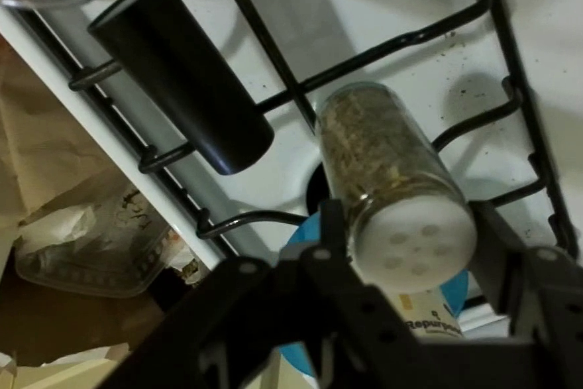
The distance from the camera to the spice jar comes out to 0.150 m.
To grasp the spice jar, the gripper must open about 0.037 m.
